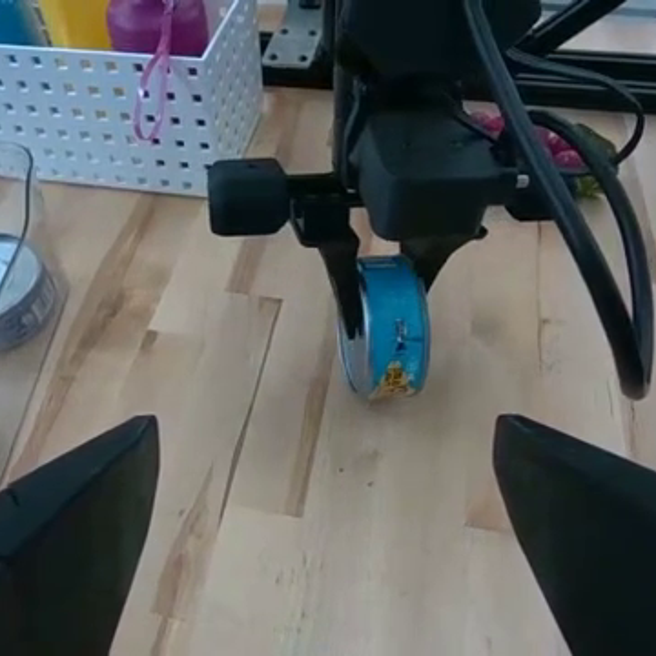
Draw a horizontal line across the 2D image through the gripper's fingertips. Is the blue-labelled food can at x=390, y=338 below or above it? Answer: Above
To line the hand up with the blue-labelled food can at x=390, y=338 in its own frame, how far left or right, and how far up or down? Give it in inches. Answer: Right: 1.9 inches; down: 2.1 inches
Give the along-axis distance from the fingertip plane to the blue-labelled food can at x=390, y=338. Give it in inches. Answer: 7.7 inches
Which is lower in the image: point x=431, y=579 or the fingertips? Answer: Point x=431, y=579
